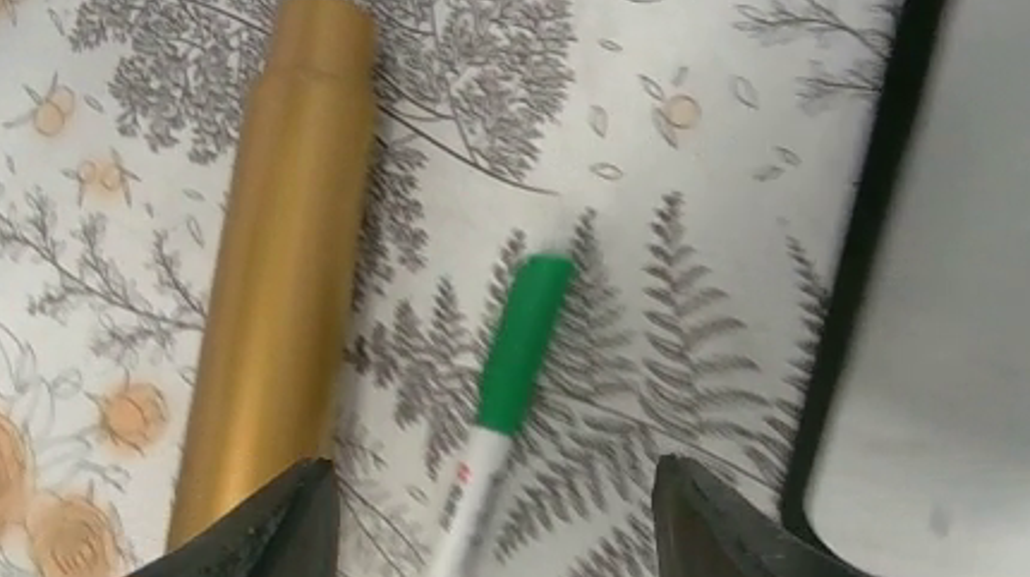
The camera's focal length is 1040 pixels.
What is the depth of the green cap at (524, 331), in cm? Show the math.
Actual span ≈ 4.1 cm
Opposite edges: (492, 430), (549, 257)
Span in the image = √((549 - 492)² + (430 - 257)²) = 182 px
Distance = focal length · actual span / span in the image = 1040 · 4.1 / 182 = 23.4 cm
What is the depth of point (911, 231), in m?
0.140
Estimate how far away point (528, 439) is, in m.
0.240
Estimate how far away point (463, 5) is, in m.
0.257
